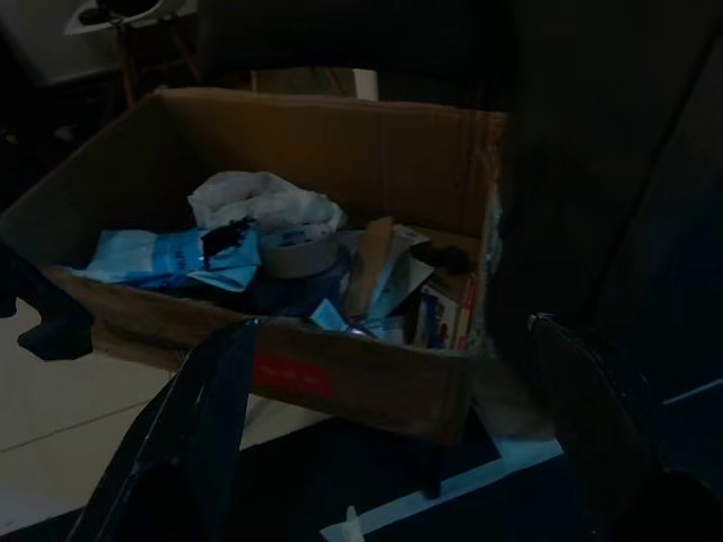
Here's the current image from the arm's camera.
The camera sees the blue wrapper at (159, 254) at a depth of 20.5 in.
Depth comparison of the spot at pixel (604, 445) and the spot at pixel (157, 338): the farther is the spot at pixel (157, 338).
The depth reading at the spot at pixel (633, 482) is 2.7 in.
